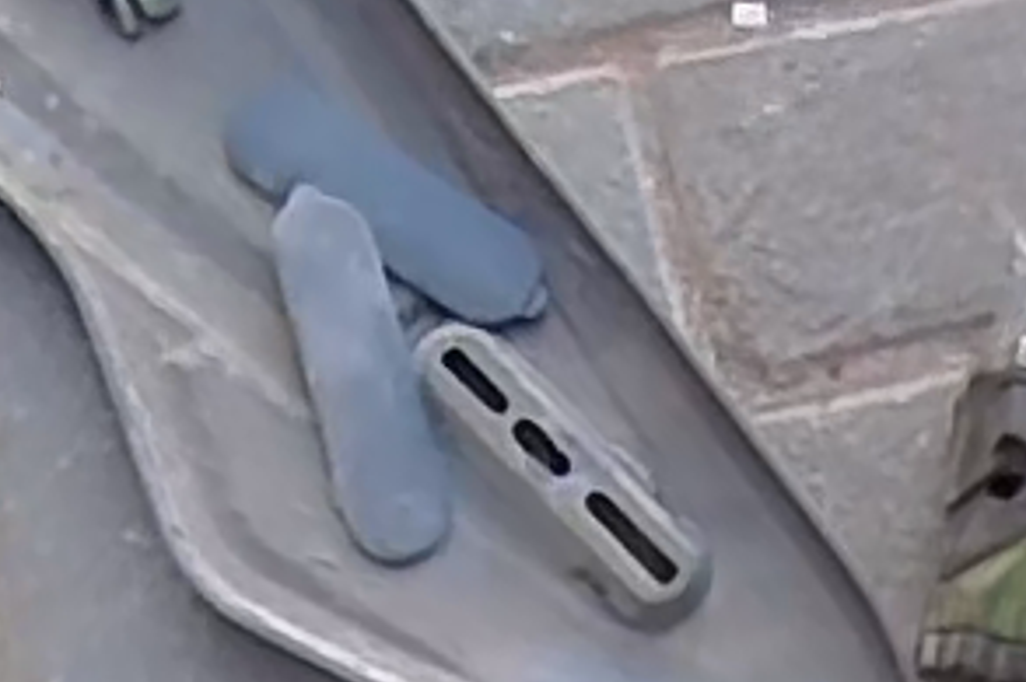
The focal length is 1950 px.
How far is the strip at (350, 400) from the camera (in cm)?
48.0
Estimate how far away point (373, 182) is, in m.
0.502
